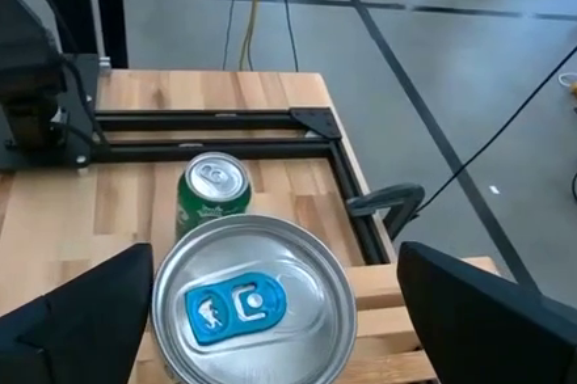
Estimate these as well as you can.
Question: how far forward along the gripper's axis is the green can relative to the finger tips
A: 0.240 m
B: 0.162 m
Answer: A

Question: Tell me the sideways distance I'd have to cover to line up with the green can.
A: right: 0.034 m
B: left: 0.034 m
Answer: B

